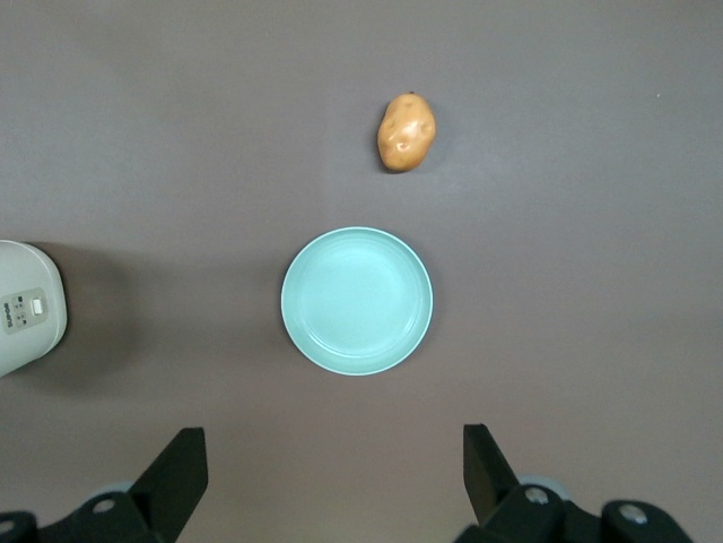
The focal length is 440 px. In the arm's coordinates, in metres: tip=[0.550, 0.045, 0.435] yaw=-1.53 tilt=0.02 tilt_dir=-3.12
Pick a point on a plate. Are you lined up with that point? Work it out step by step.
Plate: pixel (357, 287)
Going straight down, the gripper lands at: (360, 264)
Error right in the image ≈ -0.005 m
Error up in the image ≈ -0.032 m
Image right, in the arm's axes = (cos(yaw), sin(yaw)) = (cos(-1.53), sin(-1.53)) = (0.041, -0.999)
Image up, in the arm's axes = (-sin(yaw), cos(yaw)) = (0.999, 0.041)
Move = error right × image right + error up × image up = -0.005 × (0.041, -0.999) + (-0.032) × (0.999, 0.041) = (-0.032, 0.004) m
New position = tip + move = (0.550, 0.045) + (-0.032, 0.004) = (0.518, 0.049) m
Length of the move = √((-0.032)² + 0.004²) = 0.032 m
Lined up (within 0.02 m)? 0.032 ≥ 0.02, so no
